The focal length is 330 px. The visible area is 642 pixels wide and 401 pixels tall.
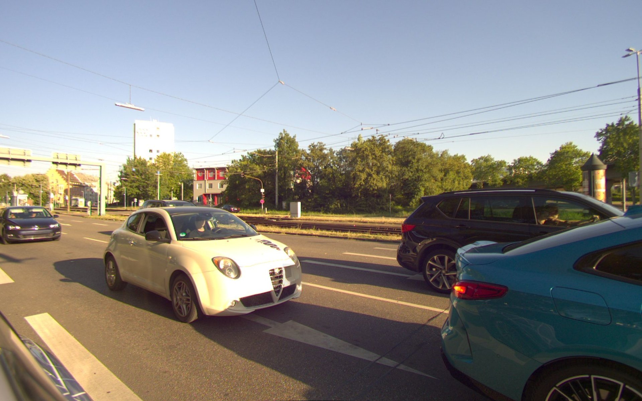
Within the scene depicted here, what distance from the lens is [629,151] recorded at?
59174 mm

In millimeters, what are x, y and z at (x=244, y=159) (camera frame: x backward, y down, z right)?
(-65232, -7586, -13938)

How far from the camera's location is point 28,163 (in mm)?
33536

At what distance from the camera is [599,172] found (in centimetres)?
2689

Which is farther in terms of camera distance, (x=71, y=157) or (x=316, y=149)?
(x=316, y=149)

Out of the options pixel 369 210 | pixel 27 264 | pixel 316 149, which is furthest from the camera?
pixel 316 149

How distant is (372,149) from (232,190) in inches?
1407

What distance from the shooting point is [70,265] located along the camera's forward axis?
27.1 feet

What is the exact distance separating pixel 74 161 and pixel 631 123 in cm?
8234

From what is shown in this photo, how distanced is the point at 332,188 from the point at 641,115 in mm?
35266

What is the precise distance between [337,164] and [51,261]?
54.5 meters

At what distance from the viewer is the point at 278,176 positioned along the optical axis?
6387 cm

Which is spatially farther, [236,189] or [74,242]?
[236,189]

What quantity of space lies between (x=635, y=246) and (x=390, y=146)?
48160 millimetres

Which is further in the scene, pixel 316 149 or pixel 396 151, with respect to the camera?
pixel 316 149

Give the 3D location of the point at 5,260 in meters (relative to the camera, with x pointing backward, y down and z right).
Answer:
(-9.20, 1.64, -8.58)

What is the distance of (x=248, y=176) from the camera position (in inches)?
2482

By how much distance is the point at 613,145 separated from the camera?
56652 mm

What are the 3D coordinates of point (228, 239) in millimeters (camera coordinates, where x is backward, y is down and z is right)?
(-4695, 546, -1231)

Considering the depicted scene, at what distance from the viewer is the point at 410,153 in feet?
163

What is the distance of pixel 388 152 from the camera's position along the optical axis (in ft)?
163

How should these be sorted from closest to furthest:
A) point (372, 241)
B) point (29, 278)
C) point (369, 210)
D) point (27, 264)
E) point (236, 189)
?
point (29, 278) → point (27, 264) → point (372, 241) → point (369, 210) → point (236, 189)

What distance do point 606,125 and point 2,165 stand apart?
87705mm
